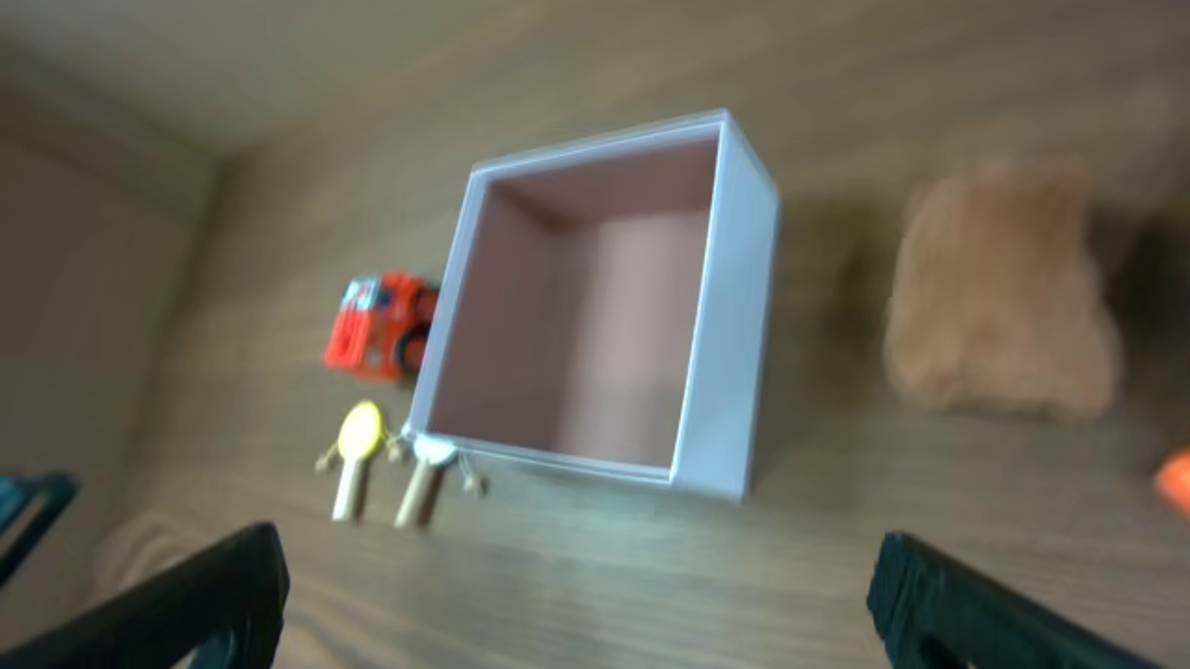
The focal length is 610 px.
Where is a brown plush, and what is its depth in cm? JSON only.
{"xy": [1001, 341], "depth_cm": 24.5}
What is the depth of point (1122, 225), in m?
0.285
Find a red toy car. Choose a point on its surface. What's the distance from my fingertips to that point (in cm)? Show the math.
Where the fingertips would meet: at (588, 553), depth ~ 9.5 cm
Red toy car: at (391, 300), depth ~ 50.4 cm
Forward = object depth - fingertip depth = 50.4 - 9.5 = 40.9 cm
Right of the fingertips ~ -16.5 cm
Down from the fingertips ~ -6.2 cm
Total distance = sqrt(forward**2 + right**2 + down**2) = sqrt(40.9**2 + (-16.5)**2 + (-6.2)**2) = 44.5 cm
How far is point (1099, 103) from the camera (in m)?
0.307
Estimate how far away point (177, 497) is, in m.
0.708
